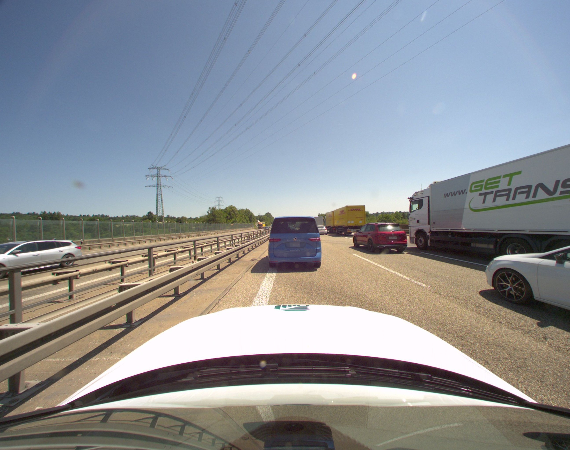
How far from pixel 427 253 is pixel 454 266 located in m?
3.50

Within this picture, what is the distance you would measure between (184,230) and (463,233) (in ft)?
164

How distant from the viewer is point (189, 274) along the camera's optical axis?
14.3ft

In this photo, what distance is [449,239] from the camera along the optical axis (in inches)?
409

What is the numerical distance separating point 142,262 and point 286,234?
192 inches

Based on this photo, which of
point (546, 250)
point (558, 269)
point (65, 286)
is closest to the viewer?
point (558, 269)

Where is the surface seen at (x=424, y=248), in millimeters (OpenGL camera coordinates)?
(7806, -1381, -12240)

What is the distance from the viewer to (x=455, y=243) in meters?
10.3

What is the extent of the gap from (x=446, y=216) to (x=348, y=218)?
17813 millimetres

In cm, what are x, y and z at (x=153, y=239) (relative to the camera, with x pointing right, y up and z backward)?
(-2250, -258, -3536)

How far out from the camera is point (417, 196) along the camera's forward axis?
1296cm

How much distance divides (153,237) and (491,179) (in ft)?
141

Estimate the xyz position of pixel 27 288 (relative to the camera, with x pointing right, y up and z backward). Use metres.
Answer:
(-4.92, -1.21, -4.01)

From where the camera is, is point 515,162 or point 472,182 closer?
point 515,162

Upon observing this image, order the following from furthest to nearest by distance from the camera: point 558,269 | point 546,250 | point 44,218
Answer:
point 44,218 → point 546,250 → point 558,269

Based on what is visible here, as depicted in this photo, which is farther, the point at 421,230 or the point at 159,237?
the point at 159,237

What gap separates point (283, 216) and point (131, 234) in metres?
34.7

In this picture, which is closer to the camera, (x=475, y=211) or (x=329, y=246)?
(x=475, y=211)

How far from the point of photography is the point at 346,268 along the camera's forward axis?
7.52 metres

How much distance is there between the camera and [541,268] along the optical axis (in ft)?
11.8

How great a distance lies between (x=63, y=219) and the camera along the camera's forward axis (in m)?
22.8

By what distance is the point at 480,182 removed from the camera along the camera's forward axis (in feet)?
28.5

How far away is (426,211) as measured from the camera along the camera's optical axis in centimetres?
1202
